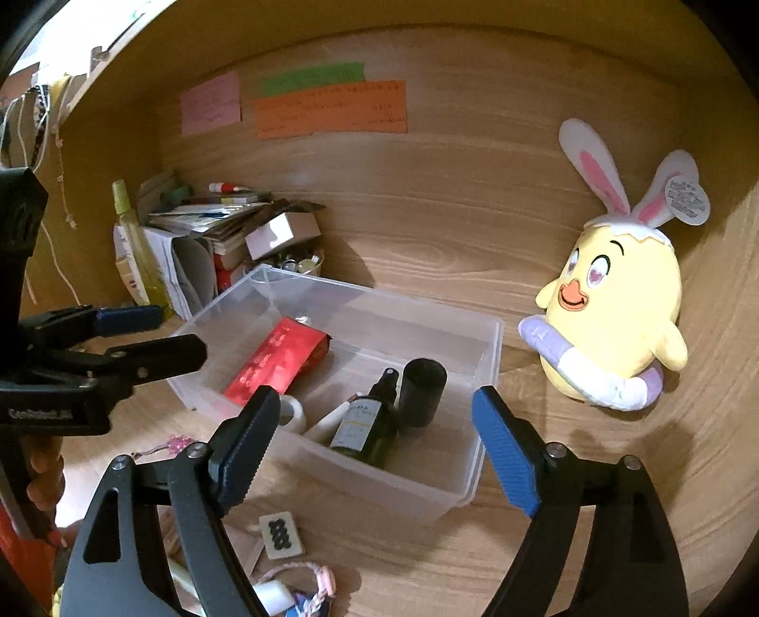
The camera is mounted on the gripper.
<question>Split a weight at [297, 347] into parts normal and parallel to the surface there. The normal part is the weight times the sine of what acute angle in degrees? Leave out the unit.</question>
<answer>76</answer>
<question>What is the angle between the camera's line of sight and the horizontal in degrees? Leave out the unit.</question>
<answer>36</answer>
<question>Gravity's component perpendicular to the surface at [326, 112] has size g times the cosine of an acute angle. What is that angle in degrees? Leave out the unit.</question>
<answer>90</answer>
